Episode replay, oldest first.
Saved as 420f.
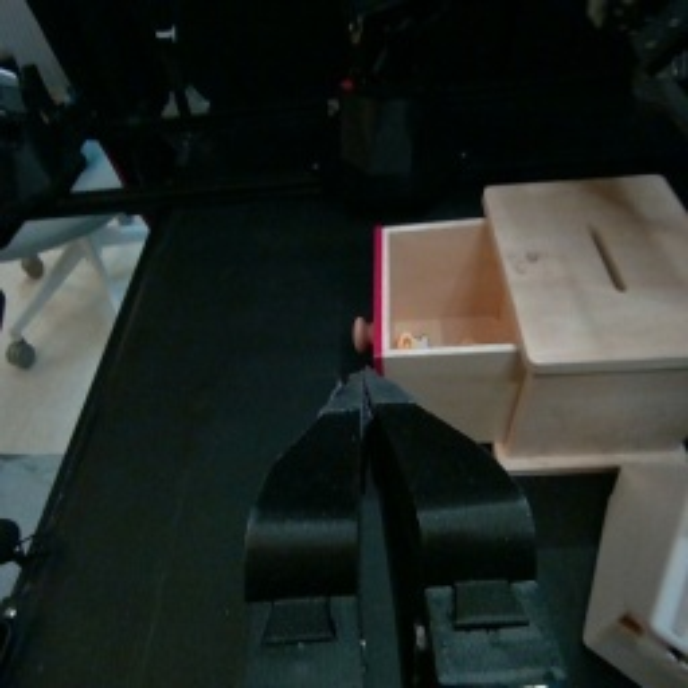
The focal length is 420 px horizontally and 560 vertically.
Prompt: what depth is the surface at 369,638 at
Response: 0.300 meters

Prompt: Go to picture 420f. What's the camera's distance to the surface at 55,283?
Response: 1.494 meters

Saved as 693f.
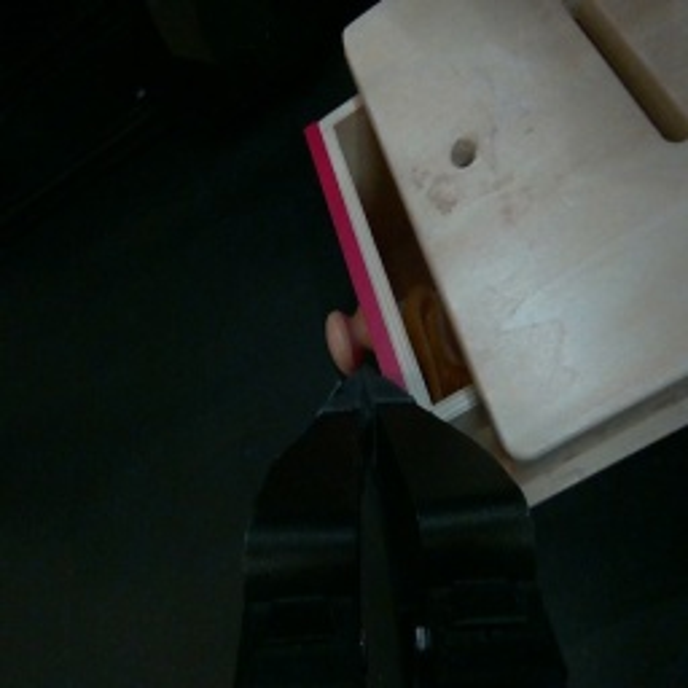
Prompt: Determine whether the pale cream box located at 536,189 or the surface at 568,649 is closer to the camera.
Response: the pale cream box located at 536,189

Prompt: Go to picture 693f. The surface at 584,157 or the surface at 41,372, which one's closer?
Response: the surface at 584,157

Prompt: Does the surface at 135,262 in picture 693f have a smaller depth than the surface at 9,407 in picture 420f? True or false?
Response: true

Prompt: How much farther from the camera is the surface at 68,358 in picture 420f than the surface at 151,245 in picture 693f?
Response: 1.047 meters

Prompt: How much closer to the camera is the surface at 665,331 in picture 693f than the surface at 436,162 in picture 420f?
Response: 0.457 meters

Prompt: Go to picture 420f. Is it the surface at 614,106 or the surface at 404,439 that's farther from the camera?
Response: the surface at 614,106

